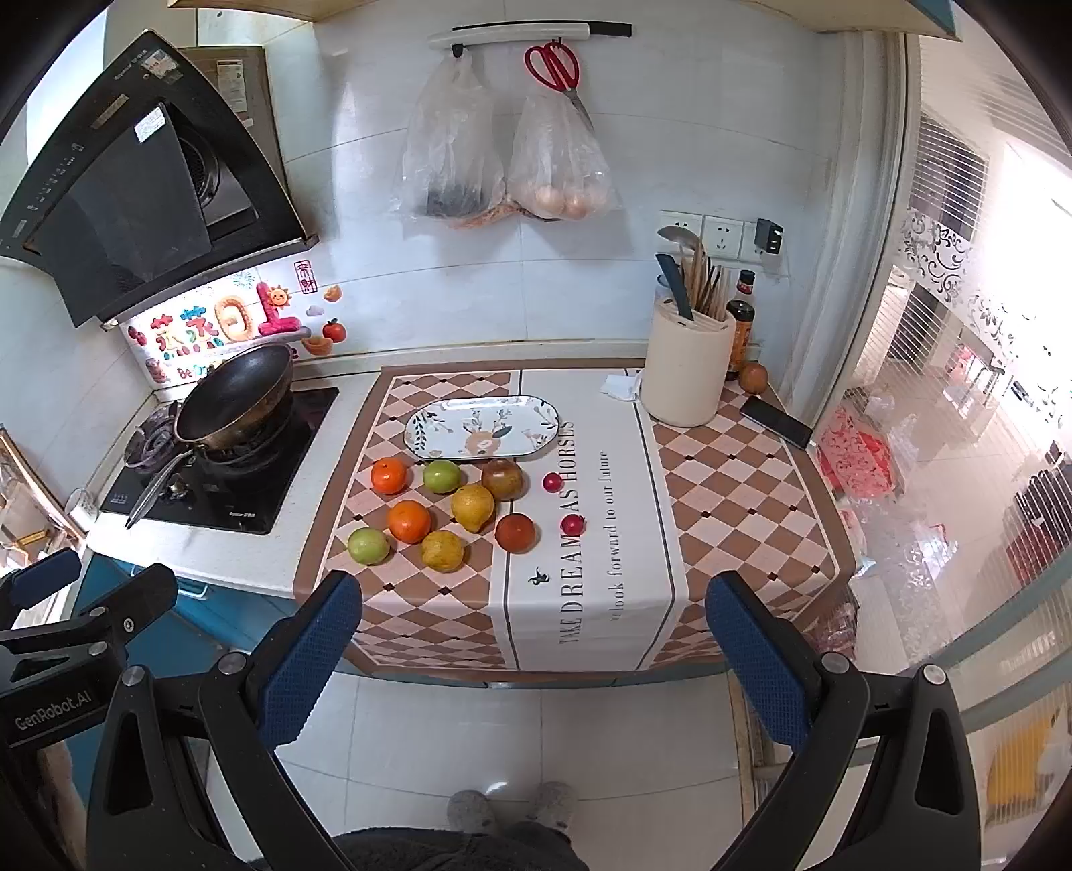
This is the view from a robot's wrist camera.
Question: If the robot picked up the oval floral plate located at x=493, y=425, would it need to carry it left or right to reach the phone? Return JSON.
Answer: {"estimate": "right"}

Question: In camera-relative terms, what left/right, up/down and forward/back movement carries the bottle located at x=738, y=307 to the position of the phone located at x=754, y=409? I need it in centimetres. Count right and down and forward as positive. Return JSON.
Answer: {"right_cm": 3.8, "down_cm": 20.1, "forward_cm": 3.7}

